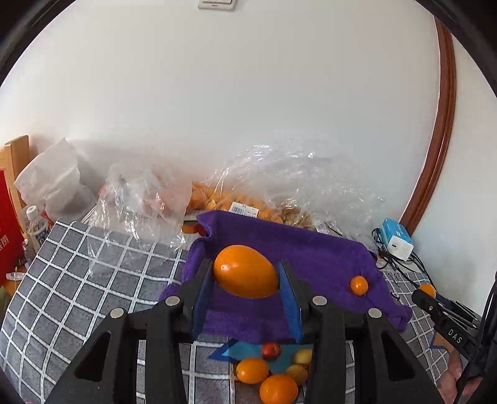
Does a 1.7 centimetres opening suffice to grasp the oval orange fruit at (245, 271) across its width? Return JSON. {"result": false}
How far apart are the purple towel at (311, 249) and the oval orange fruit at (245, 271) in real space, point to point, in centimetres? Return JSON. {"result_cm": 28.8}
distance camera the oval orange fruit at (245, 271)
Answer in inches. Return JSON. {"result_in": 4.0}
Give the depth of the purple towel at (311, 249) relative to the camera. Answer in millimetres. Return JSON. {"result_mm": 358}
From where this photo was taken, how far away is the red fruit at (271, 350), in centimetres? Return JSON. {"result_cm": 16.9}
